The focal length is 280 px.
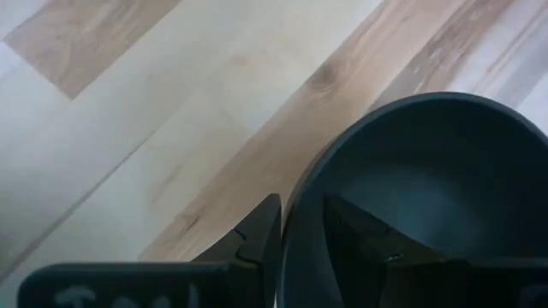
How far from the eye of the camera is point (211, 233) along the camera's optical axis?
0.170m

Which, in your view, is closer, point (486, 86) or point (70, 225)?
point (70, 225)

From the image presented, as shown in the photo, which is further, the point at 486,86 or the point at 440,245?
the point at 486,86

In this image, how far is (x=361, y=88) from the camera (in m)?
0.190

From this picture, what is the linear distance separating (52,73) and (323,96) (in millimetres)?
160

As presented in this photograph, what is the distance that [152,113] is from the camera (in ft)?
0.538

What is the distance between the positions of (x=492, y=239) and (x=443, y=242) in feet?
0.090

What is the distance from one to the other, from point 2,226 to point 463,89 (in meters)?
0.307

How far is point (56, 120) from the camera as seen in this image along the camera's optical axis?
0.506 ft

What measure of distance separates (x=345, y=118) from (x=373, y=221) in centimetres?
11.8

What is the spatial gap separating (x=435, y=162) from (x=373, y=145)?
4.0 cm

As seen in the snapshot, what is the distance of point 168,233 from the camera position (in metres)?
0.166

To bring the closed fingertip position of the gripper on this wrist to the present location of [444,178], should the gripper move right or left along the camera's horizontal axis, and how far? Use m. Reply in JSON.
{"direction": "right", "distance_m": 0.084}

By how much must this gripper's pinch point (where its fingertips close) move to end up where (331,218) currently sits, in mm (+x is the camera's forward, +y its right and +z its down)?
(-16, 8, 3)

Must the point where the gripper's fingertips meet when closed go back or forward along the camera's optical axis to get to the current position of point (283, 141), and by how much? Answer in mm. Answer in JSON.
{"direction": "forward", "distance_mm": 70}

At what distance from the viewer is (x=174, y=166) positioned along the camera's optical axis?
0.166m

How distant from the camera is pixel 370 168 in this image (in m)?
0.147

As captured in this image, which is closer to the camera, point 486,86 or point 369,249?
point 369,249

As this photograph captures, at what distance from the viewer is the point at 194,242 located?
0.553ft

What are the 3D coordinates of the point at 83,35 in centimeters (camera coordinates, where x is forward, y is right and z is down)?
(15.7, -10.9, -6.8)

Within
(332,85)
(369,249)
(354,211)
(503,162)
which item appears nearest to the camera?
(369,249)

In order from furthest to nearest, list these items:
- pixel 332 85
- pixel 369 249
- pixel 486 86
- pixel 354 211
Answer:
pixel 486 86
pixel 332 85
pixel 354 211
pixel 369 249

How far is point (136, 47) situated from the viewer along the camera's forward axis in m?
0.162

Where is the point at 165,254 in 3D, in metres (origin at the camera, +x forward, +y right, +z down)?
(0.165, -0.065, 0.059)

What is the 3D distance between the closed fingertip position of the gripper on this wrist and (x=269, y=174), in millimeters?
70

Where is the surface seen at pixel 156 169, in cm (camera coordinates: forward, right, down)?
(16.4, -7.1, 0.9)

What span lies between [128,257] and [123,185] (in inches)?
1.68
